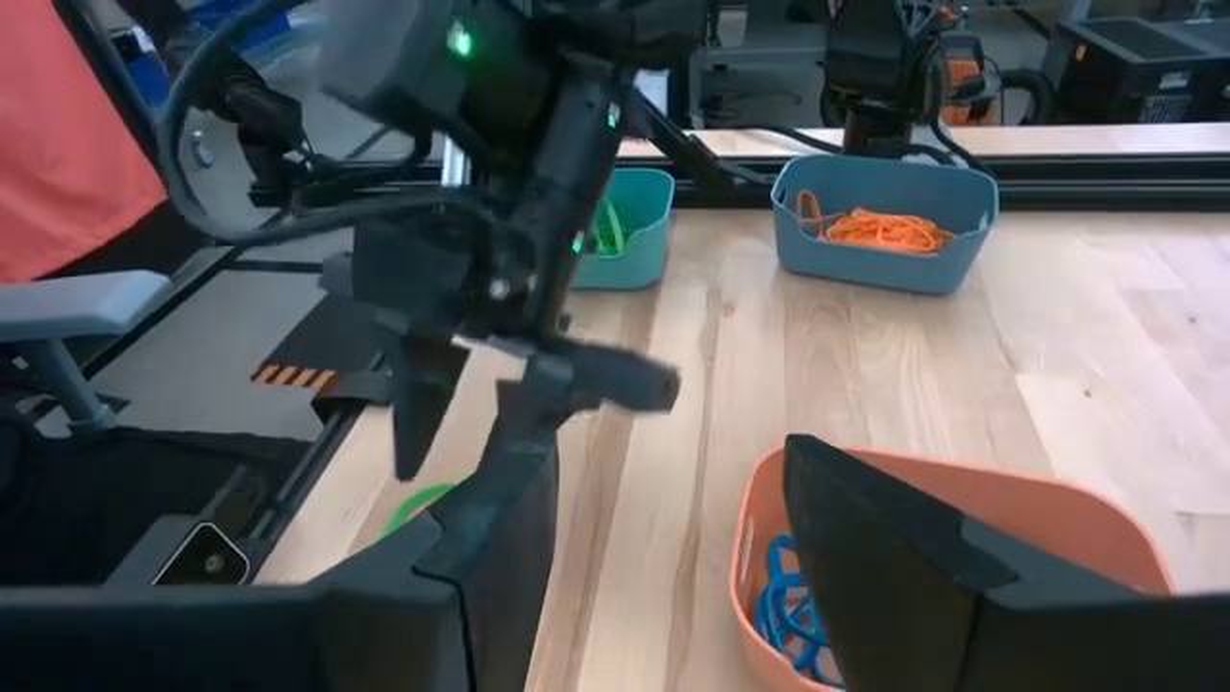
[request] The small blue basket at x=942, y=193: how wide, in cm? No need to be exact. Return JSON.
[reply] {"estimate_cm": 15}
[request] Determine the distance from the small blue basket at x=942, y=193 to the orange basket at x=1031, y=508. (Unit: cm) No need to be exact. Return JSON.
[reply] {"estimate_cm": 30}
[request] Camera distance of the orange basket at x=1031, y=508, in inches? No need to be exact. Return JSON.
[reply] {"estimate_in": 11}
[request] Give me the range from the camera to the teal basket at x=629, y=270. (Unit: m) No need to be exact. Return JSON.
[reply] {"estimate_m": 0.48}
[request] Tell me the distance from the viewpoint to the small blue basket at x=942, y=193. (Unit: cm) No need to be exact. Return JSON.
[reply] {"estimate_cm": 48}
